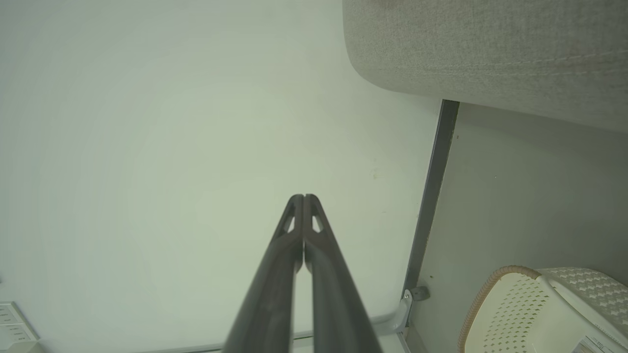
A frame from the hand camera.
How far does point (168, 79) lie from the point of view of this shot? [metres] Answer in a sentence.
The z-distance from the camera to point (168, 79) is 0.477 metres.

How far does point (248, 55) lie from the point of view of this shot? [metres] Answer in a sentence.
The z-distance from the camera to point (248, 55) is 0.485 metres.

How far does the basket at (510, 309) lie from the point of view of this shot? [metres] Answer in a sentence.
The z-distance from the camera to the basket at (510, 309) is 0.429 metres.

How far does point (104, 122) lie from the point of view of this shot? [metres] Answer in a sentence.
The z-distance from the camera to point (104, 122) is 0.487 metres.

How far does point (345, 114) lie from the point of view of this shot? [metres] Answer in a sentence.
The z-distance from the camera to point (345, 114) is 0.574 metres.

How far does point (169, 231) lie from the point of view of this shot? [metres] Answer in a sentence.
The z-distance from the camera to point (169, 231) is 0.631 metres.

